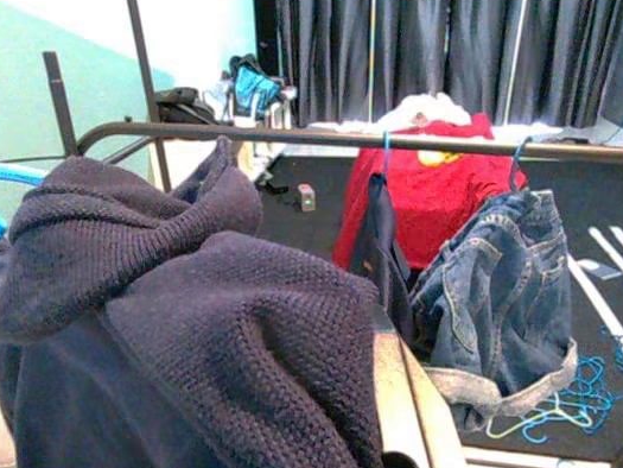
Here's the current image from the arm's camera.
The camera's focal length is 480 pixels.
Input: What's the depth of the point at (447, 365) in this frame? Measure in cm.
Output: Approx. 49.7 cm.
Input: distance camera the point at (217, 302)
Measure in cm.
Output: Approx. 6.9 cm.
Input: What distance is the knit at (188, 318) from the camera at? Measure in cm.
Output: Approx. 6.9 cm.
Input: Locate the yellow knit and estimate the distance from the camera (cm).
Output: I don't see any yellow knit in this image.
